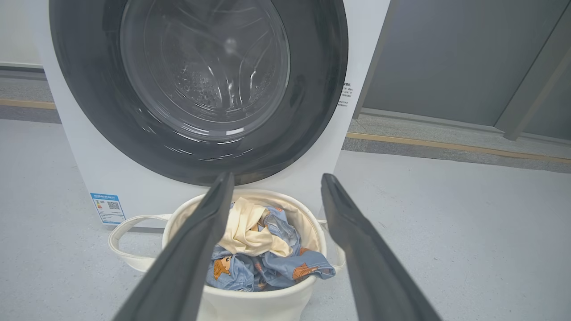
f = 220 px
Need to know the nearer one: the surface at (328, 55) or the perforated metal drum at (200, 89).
surface at (328, 55)
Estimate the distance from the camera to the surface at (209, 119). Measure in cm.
46.6
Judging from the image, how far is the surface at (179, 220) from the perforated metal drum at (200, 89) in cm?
27.0
